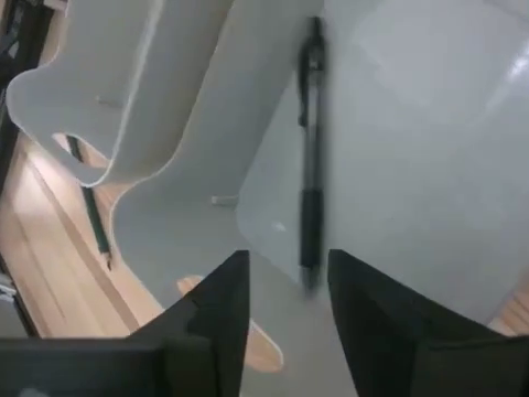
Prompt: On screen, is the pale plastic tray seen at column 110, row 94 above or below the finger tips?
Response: above

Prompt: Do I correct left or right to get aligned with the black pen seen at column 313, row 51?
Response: right

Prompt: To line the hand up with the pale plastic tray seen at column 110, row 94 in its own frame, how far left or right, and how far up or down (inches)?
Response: left by 4.9, up by 1.4

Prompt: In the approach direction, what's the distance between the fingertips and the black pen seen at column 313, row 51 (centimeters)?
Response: 10.4

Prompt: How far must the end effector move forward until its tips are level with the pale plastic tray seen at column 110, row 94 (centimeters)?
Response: 19.6

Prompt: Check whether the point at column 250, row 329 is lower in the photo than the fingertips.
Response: yes

